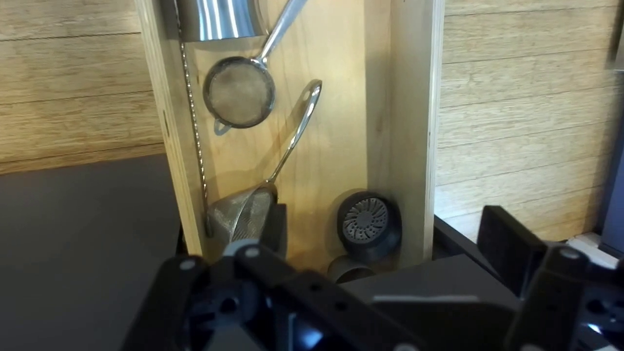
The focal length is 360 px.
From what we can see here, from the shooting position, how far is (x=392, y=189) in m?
0.475

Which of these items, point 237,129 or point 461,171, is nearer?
point 237,129

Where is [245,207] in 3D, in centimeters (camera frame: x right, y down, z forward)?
(-7.9, 3.6, 41.6)

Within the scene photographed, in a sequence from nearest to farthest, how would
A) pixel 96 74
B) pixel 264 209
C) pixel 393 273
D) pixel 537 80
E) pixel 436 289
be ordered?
pixel 436 289 < pixel 393 273 < pixel 264 209 < pixel 96 74 < pixel 537 80

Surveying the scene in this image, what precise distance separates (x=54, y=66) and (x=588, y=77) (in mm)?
1593

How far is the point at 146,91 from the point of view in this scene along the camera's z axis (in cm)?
100.5

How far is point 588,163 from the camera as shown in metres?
1.316

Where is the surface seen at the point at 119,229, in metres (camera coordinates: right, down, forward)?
(-0.298, 0.081, 0.547)

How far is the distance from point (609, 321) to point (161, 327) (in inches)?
5.21

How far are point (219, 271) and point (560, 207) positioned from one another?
1582mm

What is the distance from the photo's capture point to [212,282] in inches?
4.29

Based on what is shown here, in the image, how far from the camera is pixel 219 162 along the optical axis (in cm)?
41.2

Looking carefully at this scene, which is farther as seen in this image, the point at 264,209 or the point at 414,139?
the point at 264,209

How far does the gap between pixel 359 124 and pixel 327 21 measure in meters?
0.124

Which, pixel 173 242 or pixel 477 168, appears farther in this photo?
pixel 477 168

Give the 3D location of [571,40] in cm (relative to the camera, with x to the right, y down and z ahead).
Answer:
(79.5, -42.4, 110.7)

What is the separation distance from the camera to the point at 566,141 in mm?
1250

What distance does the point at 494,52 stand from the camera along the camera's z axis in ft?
3.506

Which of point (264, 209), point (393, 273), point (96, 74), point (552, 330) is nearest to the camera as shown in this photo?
point (552, 330)

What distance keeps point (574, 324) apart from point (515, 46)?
1215mm

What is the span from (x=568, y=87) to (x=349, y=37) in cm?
110.3

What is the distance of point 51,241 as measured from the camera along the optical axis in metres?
0.537

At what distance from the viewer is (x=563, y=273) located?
100 millimetres
